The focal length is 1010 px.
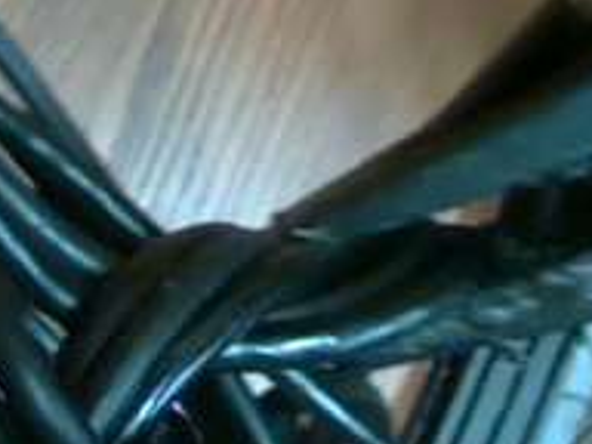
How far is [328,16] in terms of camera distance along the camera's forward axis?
1.371 ft

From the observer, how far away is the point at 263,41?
40.0cm

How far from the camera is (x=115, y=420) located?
0.277 ft

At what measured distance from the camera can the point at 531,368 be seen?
49.1 centimetres

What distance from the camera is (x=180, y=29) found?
37.7 centimetres

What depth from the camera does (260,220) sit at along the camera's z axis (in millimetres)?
412

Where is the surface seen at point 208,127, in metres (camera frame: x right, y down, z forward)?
(-0.035, -0.037, 0.390)

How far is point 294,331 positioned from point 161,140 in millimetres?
277

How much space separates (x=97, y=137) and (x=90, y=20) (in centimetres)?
4.3

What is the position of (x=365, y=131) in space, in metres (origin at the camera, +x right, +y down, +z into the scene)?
(0.027, -0.039, 0.438)

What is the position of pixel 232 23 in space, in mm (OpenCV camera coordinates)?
(-25, -78, 390)

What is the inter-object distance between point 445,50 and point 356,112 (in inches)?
2.21

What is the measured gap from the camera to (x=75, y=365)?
8.5 centimetres

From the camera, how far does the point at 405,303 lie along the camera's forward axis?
113 mm

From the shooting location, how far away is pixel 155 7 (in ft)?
1.210
